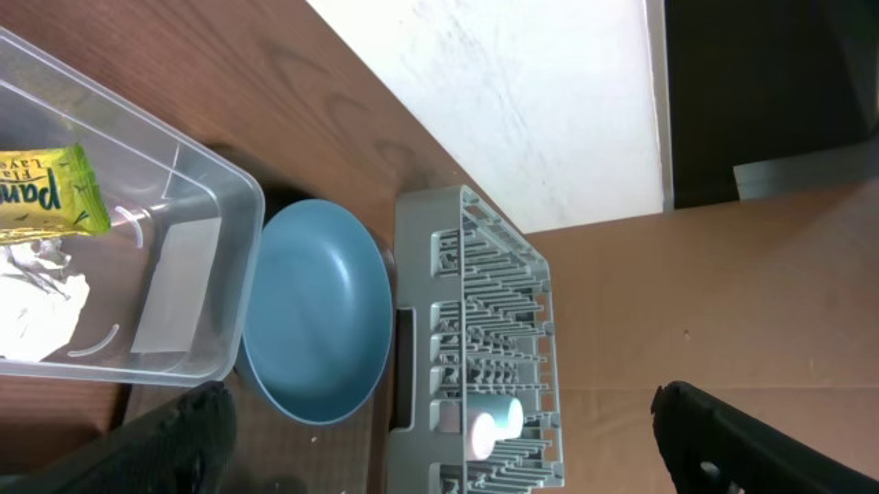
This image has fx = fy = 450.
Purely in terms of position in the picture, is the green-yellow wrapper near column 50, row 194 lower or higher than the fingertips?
The green-yellow wrapper near column 50, row 194 is higher in the picture.
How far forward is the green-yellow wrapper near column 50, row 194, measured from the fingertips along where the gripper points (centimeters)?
The green-yellow wrapper near column 50, row 194 is 14.6 cm ahead.
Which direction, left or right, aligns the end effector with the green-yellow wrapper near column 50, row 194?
Left, no doubt.
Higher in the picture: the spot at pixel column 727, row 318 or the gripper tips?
The spot at pixel column 727, row 318 is higher in the picture.
